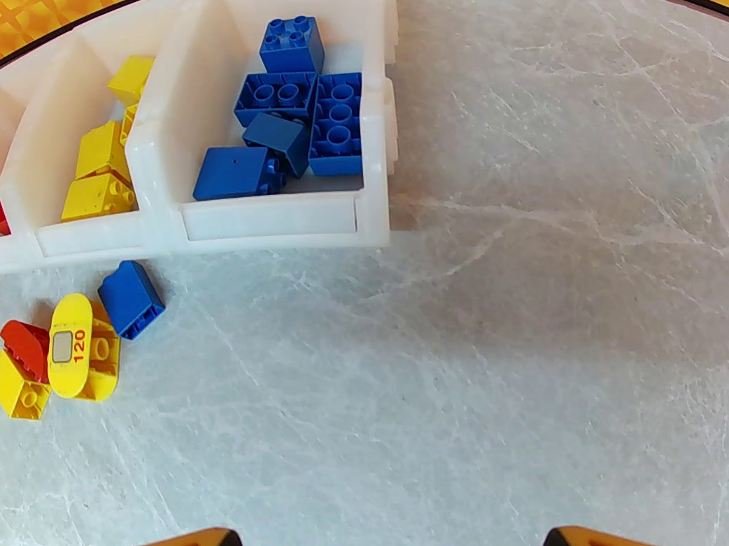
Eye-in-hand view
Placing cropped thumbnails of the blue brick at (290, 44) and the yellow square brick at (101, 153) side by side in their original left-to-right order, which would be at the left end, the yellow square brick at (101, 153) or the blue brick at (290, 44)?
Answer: the yellow square brick
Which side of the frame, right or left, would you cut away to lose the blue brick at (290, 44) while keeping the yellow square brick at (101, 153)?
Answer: right
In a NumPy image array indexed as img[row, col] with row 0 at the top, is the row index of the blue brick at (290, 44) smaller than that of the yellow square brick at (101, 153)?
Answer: yes
